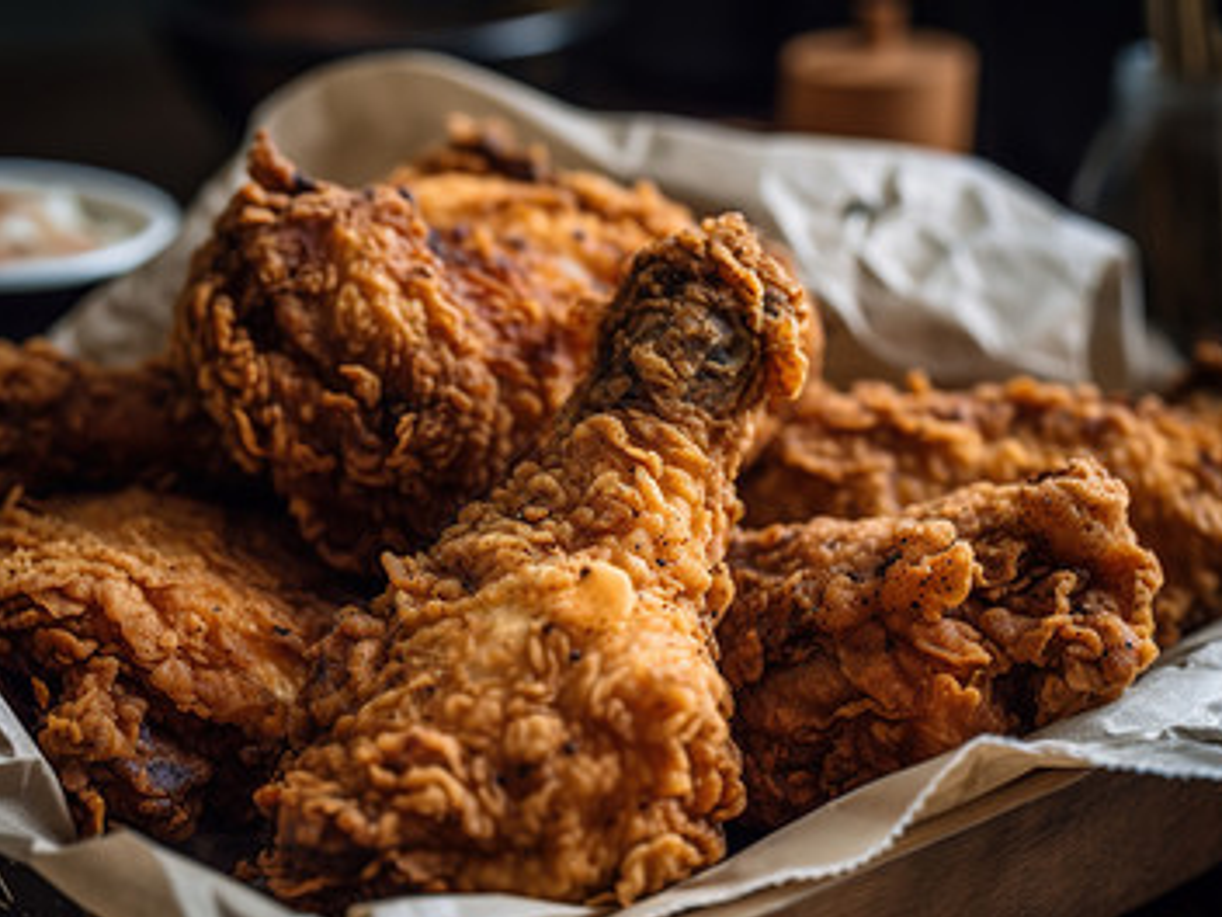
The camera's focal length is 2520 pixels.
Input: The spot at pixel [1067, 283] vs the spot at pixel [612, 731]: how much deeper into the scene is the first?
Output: 6.4 inches
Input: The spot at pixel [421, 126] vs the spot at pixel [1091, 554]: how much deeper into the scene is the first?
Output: 6.1 inches
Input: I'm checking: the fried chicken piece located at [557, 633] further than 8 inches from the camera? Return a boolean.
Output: true
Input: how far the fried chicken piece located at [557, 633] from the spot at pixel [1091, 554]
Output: 3.5 inches
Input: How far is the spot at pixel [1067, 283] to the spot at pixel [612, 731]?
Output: 8.2 inches
